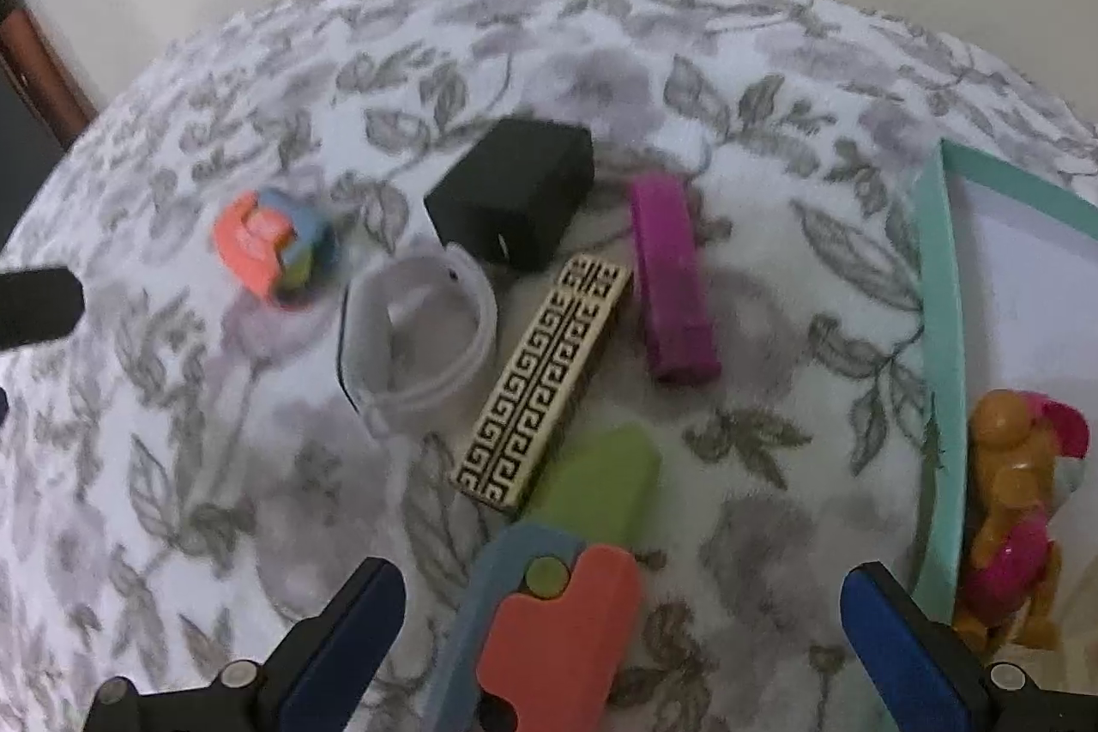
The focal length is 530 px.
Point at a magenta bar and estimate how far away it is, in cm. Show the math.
Location: (670, 281)
Edges: (637, 284), (700, 272)
Size in pixels = sqrt((700 - 637)^2 + (284 - 272)^2) = 64 px
Physical size: about 2.0 cm
Distance from the camera = focal length * physical size / size in pixels = 530 * 2.0 / 64 = 16.6 cm
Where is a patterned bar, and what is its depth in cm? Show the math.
Location: (545, 375)
Edges: (506, 361), (577, 397)
Size in pixels = sqrt((577 - 506)^2 + (397 - 361)^2) = 80 px
Physical size: about 2.2 cm
Distance from the camera = focal length * physical size / size in pixels = 530 * 2.2 / 80 = 14.6 cm
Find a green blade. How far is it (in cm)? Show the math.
Location: (601, 482)
Edges: (578, 537), (617, 425)
Size in pixels = sqrt((617 - 578)^2 + (537 - 425)^2) = 119 px
Physical size: about 3.1 cm
Distance from the camera = focal length * physical size / size in pixels = 530 * 3.1 / 119 = 13.8 cm
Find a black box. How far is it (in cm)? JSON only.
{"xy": [515, 203], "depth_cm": 14.7}
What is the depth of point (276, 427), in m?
0.155
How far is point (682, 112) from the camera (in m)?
0.198
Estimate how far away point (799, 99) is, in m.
0.196
